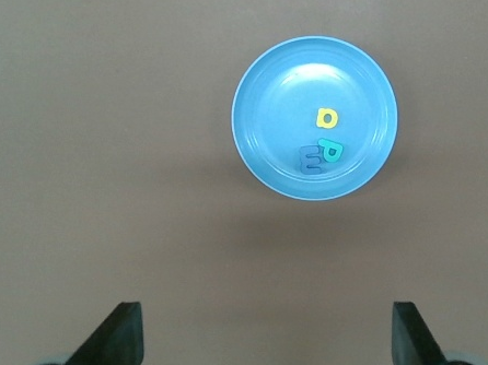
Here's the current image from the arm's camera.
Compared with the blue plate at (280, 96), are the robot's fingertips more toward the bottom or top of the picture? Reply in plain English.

The robot's fingertips are nearer the bottom of the picture than the blue plate at (280, 96).

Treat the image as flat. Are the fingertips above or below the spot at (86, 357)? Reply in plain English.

In the image, the fingertips are above the spot at (86, 357).

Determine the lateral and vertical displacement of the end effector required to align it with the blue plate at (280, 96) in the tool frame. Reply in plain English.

The sideways and vertical offset from the gripper's axis to the blue plate at (280, 96) is 0.9 cm to the left and 9.7 cm up.

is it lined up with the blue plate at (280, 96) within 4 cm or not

No

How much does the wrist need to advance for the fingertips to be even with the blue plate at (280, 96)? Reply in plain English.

Along where the gripper points, the separation between its tips and the blue plate at (280, 96) is 36.5 cm.

